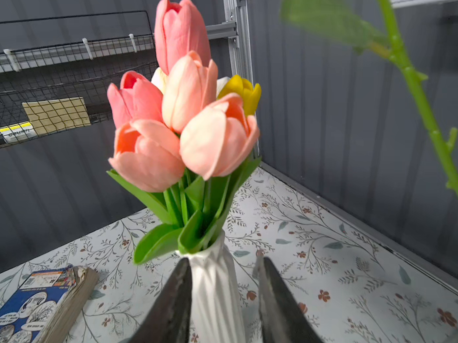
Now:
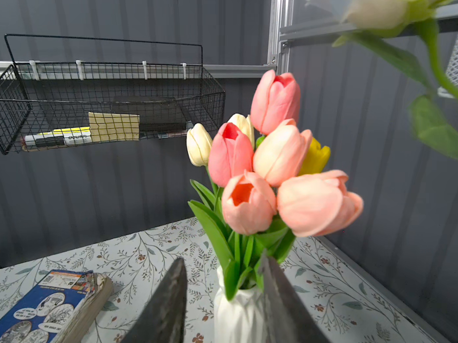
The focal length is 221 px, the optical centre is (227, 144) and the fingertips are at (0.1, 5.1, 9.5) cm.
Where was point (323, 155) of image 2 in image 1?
[252, 93]
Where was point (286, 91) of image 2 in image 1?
[180, 18]
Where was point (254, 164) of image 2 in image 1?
[162, 113]
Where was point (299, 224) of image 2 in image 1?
[198, 165]
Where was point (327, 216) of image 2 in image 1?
[216, 146]
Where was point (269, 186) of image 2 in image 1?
[171, 132]
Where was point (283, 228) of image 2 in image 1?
[196, 176]
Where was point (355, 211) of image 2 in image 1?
[248, 134]
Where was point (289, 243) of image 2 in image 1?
[224, 193]
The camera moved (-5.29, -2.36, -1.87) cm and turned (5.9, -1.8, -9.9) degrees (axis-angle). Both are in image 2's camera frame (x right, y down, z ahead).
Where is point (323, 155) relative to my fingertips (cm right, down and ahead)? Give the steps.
Same point in image 1: (252, 93)
Lens distortion: small
Without the rotation = (252, 93) rotated by (-5.9, 1.8, 9.9) degrees = (265, 122)
Parallax in x = 265 - 323 = -58 px
Pixels from centre = 265 - 227 = 38 px
Depth = (focal length * move right - pixels from centre * move ahead) / parallax = (221 * (-5.29) - 38 * (-1.87)) / (-58) = (-1169.09 - (-71.06)) / (-58) = -1098.03 / (-58) = 18.9 cm
Right of the camera = (x - centre x) * depth / focal length = (323 - 227) * 18.9 / 221 = 8.2 cm
Down from the camera = (y - centre y) * depth / focal length = (155 - 144) * 18.9 / 221 = 0.9 cm
From the fingertips = (right, down, depth) - fingertips = (8.2, 0.9, 18.9) - (0.1, 5.1, 9.5) = (8.1, -4.2, 9.4) cm
Would closing now pinch that exact spot? no
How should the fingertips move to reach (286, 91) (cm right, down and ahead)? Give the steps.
Same point in image 1: (180, 18)
Lens distortion: small
Without the rotation = (180, 18) rotated by (-5.9, 1.8, 9.9) degrees = (209, 42)
Parallax in x = 209 - 286 = -77 px
Pixels from centre = 209 - 227 = -18 px
Depth = (focal length * move right - pixels from centre * move ahead) / parallax = (221 * (-5.29) - (-18) * (-1.87)) / (-77) = (-1169.09 - 33.66) / (-77) = -1202.75 / (-77) = 15.6 cm
Right of the camera ≈ 4.1 cm
Down from the camera ≈ -3.5 cm
From the fingertips = (right, down, depth) - fingertips = (4.1, -3.5, 15.6) - (0.1, 5.1, 9.5) = (4.0, -8.6, 6.1) cm
Would closing now pinch that exact spot? no
